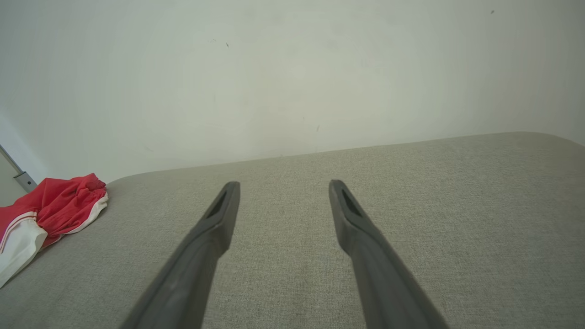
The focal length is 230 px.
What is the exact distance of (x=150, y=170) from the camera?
2.488 ft

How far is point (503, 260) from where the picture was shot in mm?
190

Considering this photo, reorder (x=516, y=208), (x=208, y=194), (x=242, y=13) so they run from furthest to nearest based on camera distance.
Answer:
(x=242, y=13) → (x=208, y=194) → (x=516, y=208)

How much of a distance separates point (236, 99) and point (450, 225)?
20.69 inches

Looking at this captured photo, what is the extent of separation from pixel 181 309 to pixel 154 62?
0.69 m

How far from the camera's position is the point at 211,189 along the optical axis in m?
0.39

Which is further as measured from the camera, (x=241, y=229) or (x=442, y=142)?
(x=442, y=142)

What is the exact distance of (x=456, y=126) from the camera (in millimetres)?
519

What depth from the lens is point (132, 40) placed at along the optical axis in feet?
1.86

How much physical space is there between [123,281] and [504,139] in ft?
1.96

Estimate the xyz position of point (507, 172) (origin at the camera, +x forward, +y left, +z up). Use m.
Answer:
(0.286, -0.285, -0.012)

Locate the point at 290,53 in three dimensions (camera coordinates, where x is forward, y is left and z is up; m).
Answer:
(0.512, 0.005, 0.253)

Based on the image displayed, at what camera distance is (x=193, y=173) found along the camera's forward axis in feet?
1.58

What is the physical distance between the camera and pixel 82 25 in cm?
56.9

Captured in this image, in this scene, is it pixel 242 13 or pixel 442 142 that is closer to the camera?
pixel 442 142

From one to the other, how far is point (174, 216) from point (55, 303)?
0.17 metres

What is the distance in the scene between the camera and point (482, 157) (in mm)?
324

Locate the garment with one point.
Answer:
[41,214]
